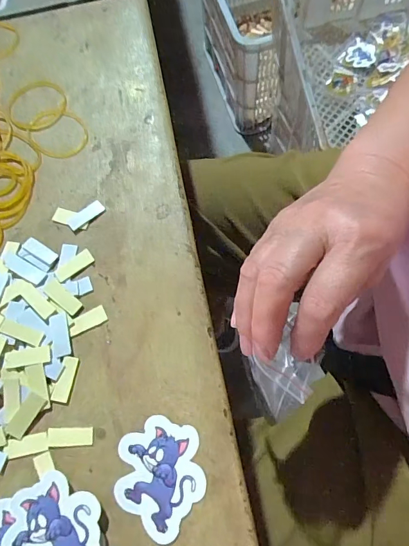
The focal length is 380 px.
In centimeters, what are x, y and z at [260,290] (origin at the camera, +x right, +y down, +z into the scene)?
(3.0, 0.9, 20.2)

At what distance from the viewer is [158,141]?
30.2cm

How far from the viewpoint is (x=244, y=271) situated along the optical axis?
0.728ft

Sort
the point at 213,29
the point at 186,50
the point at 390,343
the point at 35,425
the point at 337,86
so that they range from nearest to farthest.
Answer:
the point at 35,425 → the point at 390,343 → the point at 337,86 → the point at 213,29 → the point at 186,50

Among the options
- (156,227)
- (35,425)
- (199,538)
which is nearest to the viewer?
(199,538)

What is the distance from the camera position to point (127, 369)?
9.84 inches

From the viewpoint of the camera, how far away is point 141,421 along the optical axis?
23.9cm

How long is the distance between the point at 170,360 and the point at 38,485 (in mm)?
104

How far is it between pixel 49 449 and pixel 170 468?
7.6 centimetres

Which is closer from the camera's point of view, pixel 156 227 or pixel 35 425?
pixel 35 425

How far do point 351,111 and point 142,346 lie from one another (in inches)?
28.53

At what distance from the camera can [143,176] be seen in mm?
295

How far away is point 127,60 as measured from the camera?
32.4 centimetres

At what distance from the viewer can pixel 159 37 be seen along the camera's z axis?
3.826 ft

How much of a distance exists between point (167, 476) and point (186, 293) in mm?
112

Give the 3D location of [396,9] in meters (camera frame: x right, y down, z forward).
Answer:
(0.420, -0.574, 0.840)

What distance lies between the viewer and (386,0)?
817mm

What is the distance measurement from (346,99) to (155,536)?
2.671ft

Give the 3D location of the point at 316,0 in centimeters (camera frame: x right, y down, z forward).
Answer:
(22.6, -55.1, 77.9)

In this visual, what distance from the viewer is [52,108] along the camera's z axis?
12.41 inches

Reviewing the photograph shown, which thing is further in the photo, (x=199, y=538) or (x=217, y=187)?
(x=217, y=187)

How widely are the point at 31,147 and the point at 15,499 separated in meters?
0.25

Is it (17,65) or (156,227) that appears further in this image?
(17,65)
